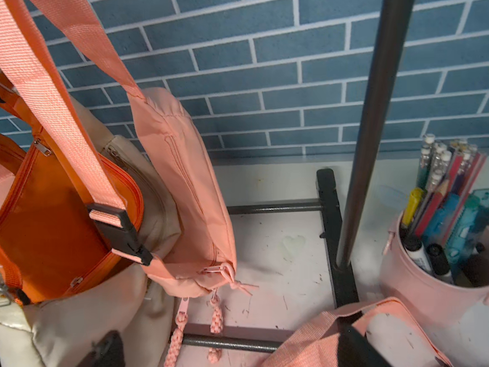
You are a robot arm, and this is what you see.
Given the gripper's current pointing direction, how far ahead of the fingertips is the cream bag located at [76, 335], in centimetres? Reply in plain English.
The forward distance from the fingertips along the gripper's pointing direction to the cream bag located at [76, 335] is 8.5 centimetres.
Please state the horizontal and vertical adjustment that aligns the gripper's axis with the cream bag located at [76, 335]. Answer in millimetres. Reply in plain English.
The in-plane displacement from the gripper axis to the cream bag located at [76, 335] amounts to 117 millimetres left and 117 millimetres down.
